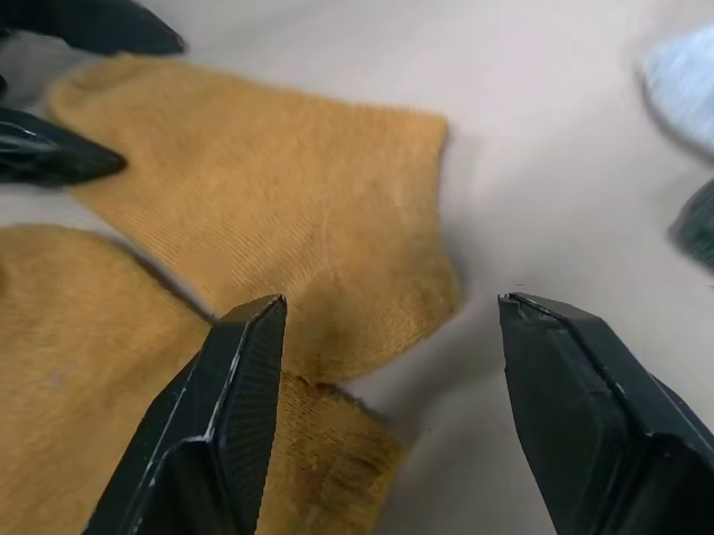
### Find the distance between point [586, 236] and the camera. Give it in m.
0.126 m

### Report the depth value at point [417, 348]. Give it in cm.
11.5 cm

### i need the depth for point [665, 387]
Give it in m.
0.063 m

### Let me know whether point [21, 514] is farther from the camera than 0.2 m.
no

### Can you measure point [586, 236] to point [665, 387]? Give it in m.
0.071 m

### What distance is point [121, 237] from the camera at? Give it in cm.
15.0 cm

